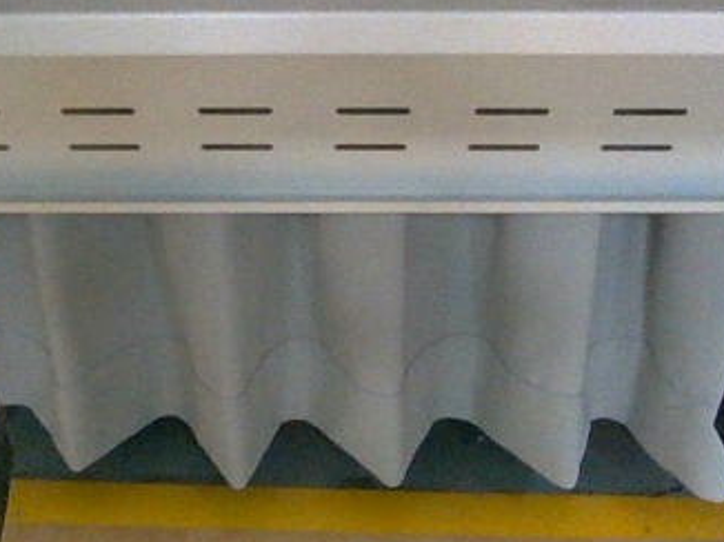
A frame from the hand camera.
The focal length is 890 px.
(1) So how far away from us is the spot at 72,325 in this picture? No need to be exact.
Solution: roughly 73 centimeters
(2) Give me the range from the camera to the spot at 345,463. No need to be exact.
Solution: roughly 85 centimeters
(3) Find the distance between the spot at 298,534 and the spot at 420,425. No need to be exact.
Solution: roughly 15 centimeters
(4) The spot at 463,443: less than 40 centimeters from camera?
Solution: no
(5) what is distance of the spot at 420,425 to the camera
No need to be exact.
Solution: roughly 80 centimeters
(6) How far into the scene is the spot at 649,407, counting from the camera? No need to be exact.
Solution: roughly 80 centimeters
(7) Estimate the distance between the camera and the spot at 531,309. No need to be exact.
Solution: roughly 76 centimeters
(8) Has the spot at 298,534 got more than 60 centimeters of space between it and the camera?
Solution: yes
